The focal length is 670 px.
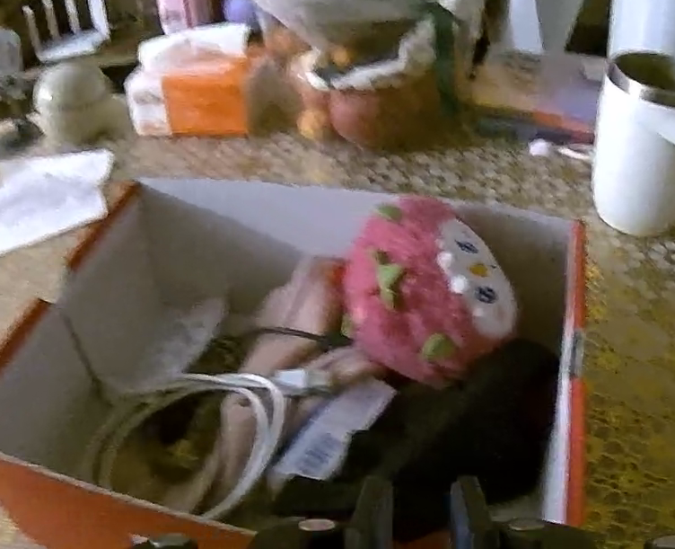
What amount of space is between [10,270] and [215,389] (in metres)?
0.289

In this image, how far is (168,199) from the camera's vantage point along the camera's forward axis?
408 mm

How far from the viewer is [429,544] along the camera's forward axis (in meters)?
0.293

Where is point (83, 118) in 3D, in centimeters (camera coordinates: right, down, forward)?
(-26.8, -16.6, 65.9)

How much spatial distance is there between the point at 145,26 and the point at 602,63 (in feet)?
5.320

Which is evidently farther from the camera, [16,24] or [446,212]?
[16,24]

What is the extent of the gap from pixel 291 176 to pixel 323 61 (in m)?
0.112

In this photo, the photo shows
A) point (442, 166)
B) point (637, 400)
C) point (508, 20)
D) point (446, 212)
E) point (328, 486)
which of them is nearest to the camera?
point (328, 486)

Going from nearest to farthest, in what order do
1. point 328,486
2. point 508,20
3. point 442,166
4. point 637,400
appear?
1. point 328,486
2. point 637,400
3. point 442,166
4. point 508,20

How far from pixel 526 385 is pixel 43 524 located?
0.811ft

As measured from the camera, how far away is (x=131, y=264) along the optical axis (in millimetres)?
413

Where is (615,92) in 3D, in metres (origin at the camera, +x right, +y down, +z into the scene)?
(0.197, -0.135, 0.445)

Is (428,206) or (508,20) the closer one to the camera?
(428,206)

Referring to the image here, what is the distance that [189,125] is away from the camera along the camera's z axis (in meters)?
0.651

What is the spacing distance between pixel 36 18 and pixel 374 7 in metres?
1.725

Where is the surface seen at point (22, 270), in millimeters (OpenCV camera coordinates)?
(-267, -8, 523)

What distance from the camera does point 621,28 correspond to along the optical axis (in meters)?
1.649

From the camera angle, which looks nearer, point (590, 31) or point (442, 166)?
point (442, 166)

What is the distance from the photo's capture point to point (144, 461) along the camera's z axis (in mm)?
336

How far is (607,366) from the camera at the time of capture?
1.301ft

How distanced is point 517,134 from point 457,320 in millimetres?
379

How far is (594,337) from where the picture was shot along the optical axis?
417mm

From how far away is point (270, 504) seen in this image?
292mm
